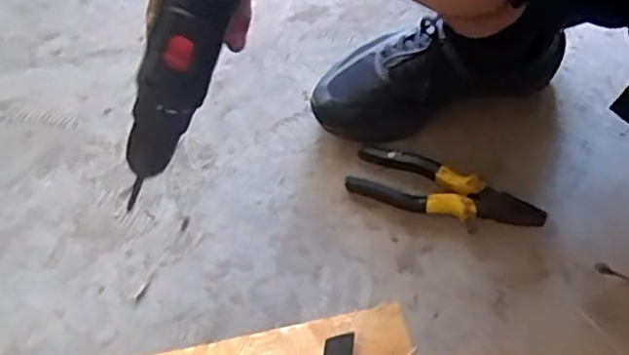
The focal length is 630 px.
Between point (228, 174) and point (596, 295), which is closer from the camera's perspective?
point (596, 295)

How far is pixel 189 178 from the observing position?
0.685 metres

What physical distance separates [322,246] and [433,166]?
0.143m

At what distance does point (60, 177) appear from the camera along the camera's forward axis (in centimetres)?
69.7

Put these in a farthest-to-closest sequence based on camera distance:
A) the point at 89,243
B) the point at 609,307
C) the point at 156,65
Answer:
the point at 89,243 → the point at 609,307 → the point at 156,65

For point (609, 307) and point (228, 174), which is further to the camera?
point (228, 174)

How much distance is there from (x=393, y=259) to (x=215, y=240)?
0.183m

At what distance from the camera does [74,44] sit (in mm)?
786

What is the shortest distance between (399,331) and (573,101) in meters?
0.381

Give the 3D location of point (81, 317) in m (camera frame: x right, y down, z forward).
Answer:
(-0.227, 0.136, 0.614)

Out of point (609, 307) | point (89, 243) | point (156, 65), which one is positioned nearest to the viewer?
point (156, 65)

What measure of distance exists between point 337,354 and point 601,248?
322 millimetres

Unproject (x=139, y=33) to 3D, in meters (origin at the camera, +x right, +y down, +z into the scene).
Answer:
(-0.220, -0.181, 0.793)

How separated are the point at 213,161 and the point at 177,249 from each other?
0.108 m

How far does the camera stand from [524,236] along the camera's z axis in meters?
0.620

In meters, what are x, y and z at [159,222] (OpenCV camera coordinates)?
(-0.163, 0.047, 0.660)

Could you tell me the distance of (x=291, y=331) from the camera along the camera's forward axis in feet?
1.510

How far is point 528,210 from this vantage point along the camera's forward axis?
61.7 cm

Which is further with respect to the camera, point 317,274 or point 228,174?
point 228,174

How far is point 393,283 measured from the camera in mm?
610

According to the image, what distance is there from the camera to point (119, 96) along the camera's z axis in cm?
74.6

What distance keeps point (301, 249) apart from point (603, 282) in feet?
0.953

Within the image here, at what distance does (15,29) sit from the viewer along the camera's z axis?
31.87 inches
